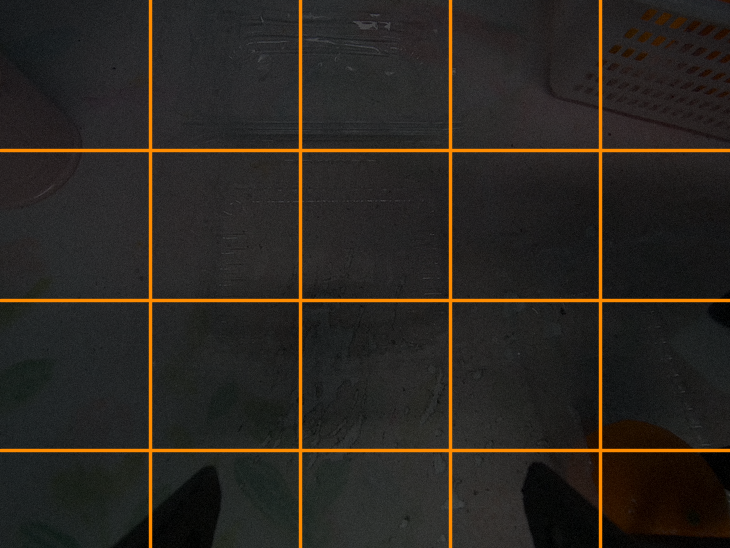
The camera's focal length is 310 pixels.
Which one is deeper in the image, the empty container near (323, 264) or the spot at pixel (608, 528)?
empty container near (323, 264)
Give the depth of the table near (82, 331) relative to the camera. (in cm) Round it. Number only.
22
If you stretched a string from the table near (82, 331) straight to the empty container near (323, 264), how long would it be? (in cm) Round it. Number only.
17
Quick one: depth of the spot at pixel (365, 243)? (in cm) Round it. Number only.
25
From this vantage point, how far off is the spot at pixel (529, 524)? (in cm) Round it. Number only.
8
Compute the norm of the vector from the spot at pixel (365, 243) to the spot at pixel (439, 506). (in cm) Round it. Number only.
18
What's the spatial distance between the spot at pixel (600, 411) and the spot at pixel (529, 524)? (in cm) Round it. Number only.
19
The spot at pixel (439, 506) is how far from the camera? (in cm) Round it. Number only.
20
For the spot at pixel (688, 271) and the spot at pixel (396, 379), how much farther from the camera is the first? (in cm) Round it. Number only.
4
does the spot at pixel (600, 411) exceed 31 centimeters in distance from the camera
No
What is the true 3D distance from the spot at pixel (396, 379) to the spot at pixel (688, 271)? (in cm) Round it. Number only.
27
